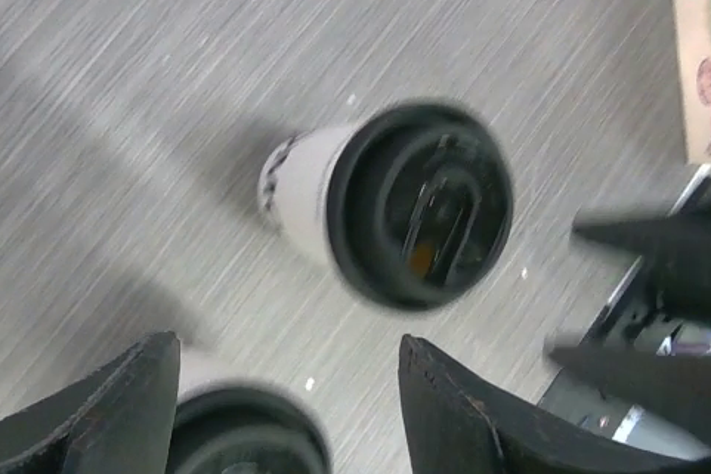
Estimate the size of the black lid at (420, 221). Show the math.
Actual size ≈ 7.9 cm
Edge pixels: (420, 105), (420, 309)
Size in pixels = 309 - 105 = 204 px
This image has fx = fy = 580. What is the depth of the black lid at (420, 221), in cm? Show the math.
Depth = focal length · actual size / size in pixels = 580 · 7.9 / 204 = 22.5 cm
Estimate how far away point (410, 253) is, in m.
0.23
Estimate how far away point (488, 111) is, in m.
0.38
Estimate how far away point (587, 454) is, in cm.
6.8
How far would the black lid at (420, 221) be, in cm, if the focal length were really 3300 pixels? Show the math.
Depth = focal length · actual size / size in pixels = 3300 · 7.9 / 204 = 127.8 cm
